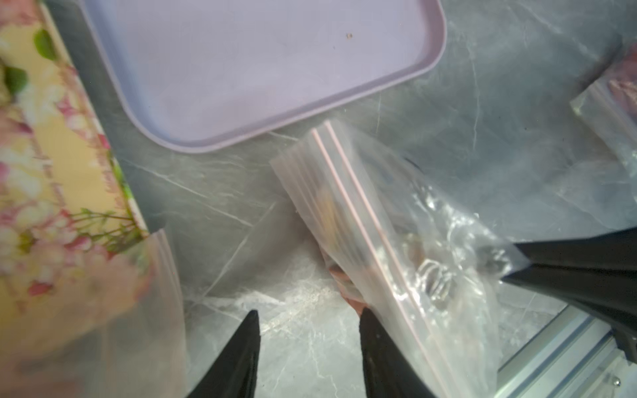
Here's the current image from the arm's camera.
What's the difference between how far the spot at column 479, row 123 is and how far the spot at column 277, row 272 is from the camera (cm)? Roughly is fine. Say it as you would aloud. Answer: five centimetres
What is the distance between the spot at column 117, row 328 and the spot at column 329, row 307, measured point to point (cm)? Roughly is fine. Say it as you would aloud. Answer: twelve centimetres
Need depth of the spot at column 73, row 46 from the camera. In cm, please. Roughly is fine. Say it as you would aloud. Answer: twelve centimetres
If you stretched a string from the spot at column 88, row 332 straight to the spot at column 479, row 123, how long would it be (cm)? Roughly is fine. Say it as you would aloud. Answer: thirty centimetres
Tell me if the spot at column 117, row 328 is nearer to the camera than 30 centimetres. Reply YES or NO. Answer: YES
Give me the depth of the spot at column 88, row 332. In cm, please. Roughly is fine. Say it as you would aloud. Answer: twelve centimetres
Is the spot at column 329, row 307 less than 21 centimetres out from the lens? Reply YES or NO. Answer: YES
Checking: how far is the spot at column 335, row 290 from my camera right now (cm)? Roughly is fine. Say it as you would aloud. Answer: sixteen centimetres
